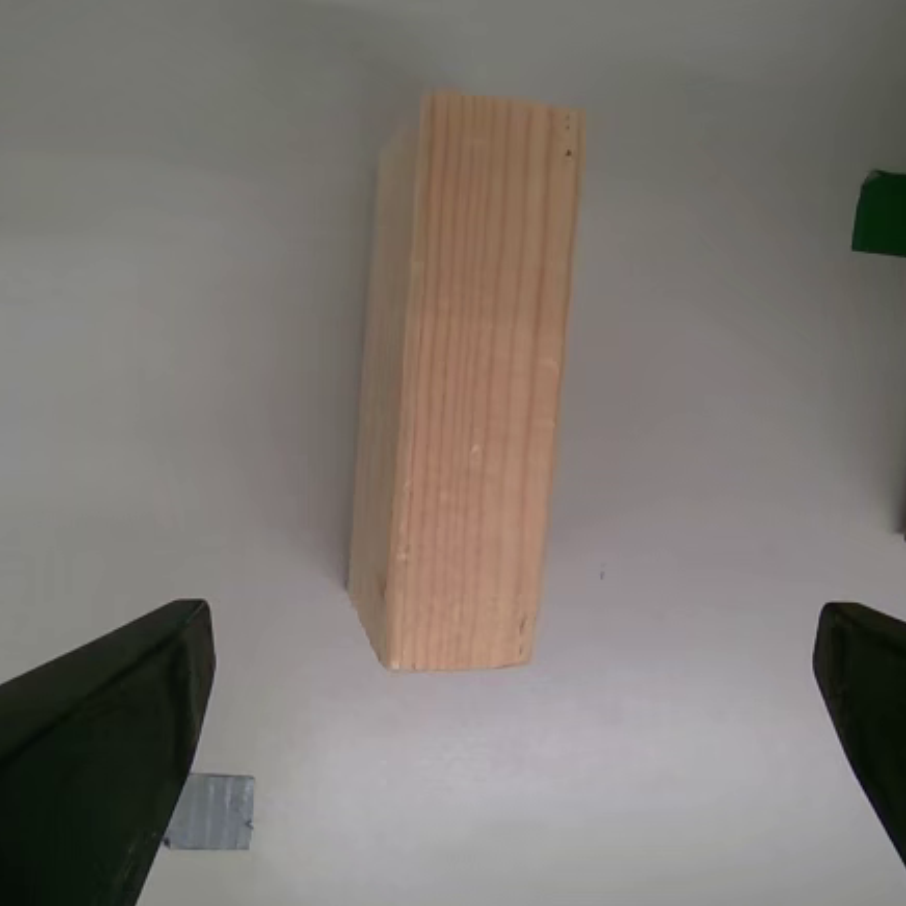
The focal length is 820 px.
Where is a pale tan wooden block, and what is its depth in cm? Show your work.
Position in the image: (476, 183)
Endpoints: (437, 670), (485, 99)
Span in pixels = sqrt((485 - 437)^2 + (670 - 99)^2) = 573 px
Actual span: about 12.1 cm
Distance from the camera = focal length * actual span / span in pixels = 820 * 12.1 / 573 = 17.3 cm
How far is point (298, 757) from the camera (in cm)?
24.0
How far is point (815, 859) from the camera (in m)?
0.288
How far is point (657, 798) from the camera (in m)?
0.271
